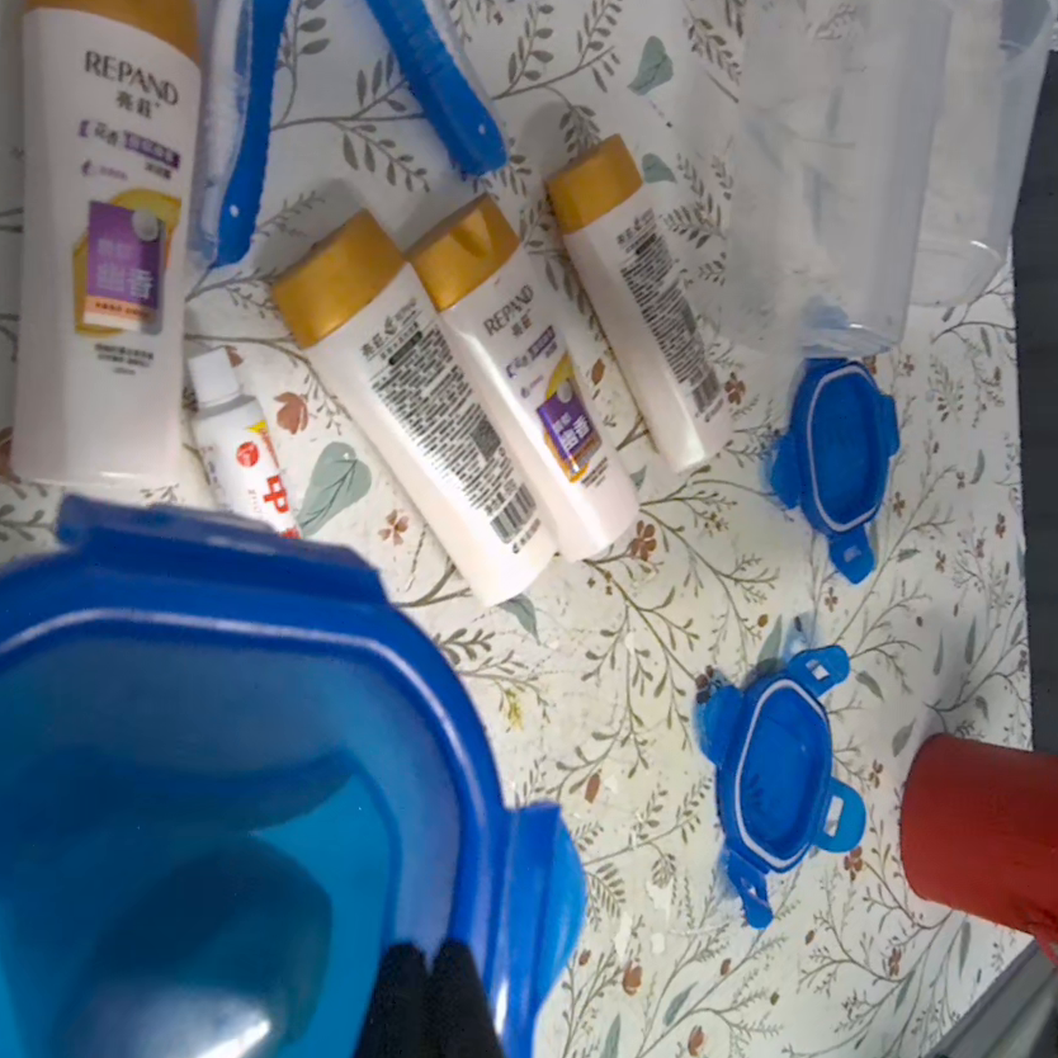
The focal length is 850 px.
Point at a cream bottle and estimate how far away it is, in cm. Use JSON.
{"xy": [357, 307], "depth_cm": 23.9}
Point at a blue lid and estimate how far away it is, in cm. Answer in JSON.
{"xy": [839, 445], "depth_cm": 43.7}
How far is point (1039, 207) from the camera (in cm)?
61.5
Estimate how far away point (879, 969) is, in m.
0.466
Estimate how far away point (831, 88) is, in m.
0.338
